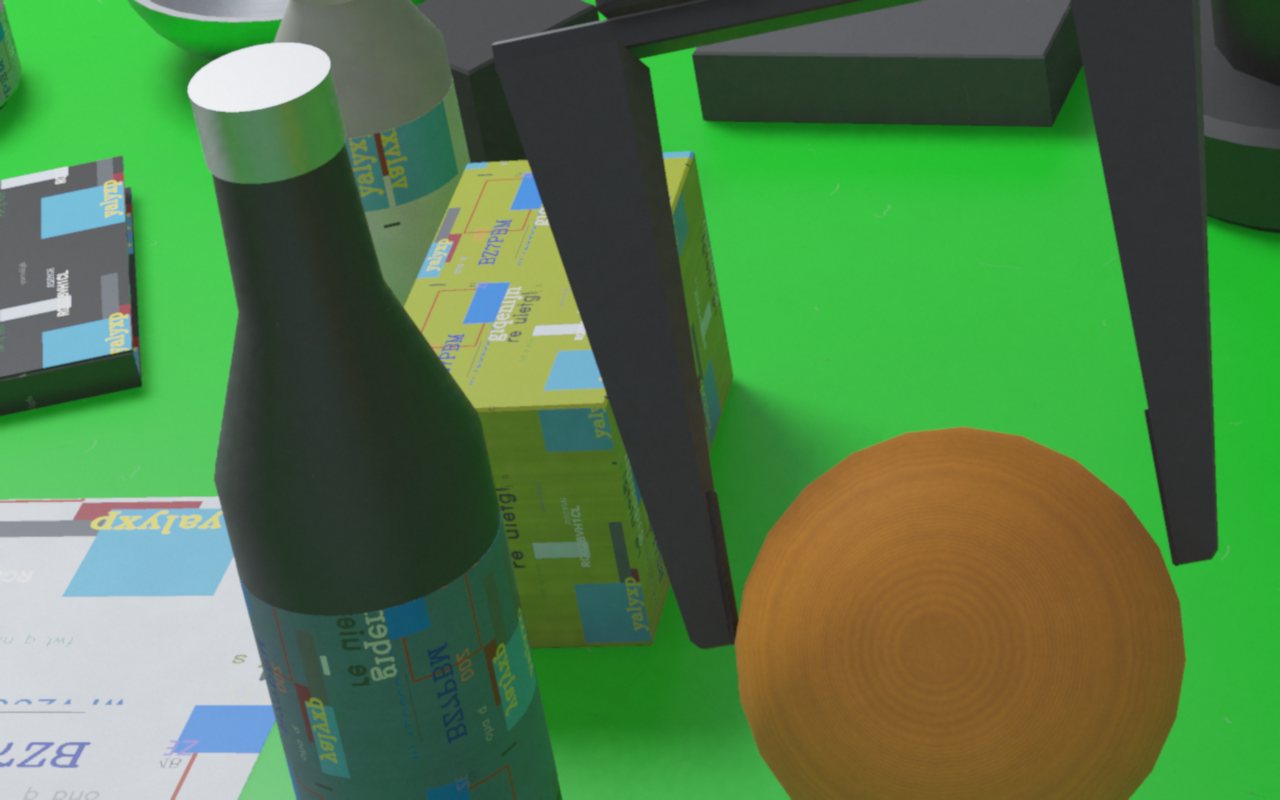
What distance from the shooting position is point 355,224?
32.62 inches

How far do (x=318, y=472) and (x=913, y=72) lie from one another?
44.2 centimetres

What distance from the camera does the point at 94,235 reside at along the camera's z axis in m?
1.245

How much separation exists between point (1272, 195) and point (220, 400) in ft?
1.033

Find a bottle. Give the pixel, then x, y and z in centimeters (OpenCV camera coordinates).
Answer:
(355, 476), at (-6.0, 1.6, 83.8)

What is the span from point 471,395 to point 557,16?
0.261 m

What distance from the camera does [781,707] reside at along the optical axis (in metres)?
0.656

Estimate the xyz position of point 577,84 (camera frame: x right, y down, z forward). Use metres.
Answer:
(-0.011, -0.055, 0.687)

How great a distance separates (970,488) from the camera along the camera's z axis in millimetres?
651

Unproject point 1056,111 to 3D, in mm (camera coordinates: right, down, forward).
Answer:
(130, -90, 1233)

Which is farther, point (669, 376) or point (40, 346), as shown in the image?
point (40, 346)

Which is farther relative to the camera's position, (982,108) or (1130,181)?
(982,108)

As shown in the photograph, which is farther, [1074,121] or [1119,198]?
[1074,121]

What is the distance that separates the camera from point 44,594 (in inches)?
43.06

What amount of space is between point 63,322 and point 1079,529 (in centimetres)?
60.4

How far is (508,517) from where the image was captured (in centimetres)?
101.1

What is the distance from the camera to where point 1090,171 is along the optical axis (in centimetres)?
120.2

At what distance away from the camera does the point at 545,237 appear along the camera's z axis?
1065 millimetres
